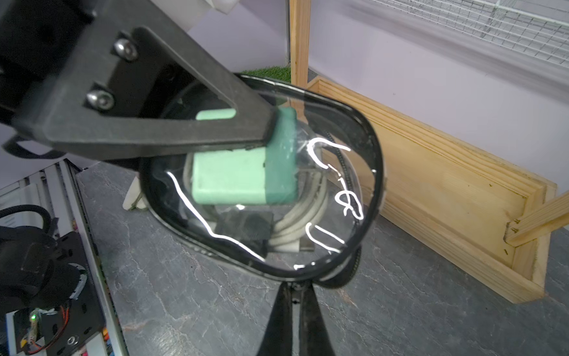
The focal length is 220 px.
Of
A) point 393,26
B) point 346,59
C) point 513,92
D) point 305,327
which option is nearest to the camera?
point 305,327

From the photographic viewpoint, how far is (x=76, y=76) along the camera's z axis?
0.237ft

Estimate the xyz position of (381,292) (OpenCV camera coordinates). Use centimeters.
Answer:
(16.4, 17.9, 36.3)

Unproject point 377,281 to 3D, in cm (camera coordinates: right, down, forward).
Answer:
(16.1, 16.6, 37.3)

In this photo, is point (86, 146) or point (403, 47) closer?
point (86, 146)

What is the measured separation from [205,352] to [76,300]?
0.775ft

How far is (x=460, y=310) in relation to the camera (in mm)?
343

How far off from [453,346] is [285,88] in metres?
0.432

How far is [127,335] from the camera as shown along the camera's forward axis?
13.74 inches

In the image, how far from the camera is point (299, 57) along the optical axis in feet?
1.544

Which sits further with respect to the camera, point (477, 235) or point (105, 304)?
point (477, 235)

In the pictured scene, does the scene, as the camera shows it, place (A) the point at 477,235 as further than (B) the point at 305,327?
Yes

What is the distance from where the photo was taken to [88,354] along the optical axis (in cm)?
34.0

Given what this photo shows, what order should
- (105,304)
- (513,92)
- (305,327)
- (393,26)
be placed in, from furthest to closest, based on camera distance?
(393,26) → (513,92) → (105,304) → (305,327)

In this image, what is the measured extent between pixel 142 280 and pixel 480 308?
567mm

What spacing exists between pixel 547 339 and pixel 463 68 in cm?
46.1

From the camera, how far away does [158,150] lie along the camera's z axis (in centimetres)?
8.0

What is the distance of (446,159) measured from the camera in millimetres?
499

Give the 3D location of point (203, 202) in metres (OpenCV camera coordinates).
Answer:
(-0.031, 0.009, 0.084)

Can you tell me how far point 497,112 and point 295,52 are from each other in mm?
438

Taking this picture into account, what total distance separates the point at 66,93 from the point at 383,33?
0.639 meters

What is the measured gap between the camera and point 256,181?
0.082 m

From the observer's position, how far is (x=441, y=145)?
49.3 cm
